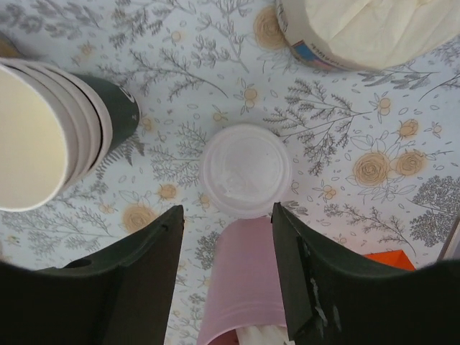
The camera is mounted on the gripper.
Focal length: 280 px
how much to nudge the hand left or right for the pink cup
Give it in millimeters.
right by 13 mm
